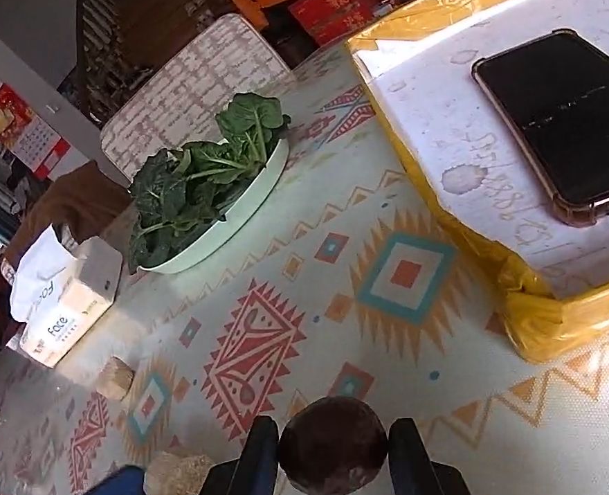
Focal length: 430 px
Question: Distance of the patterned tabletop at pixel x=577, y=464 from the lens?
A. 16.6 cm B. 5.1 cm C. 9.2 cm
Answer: C

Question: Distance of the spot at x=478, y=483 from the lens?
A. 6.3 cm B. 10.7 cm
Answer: B

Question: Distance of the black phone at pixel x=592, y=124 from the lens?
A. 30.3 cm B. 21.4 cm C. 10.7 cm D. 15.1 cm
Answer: D

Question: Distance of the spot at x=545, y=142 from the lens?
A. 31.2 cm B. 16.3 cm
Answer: B

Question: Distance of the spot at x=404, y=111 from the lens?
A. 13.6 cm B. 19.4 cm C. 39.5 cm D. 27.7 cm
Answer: D

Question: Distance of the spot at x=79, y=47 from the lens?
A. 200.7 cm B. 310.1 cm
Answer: B

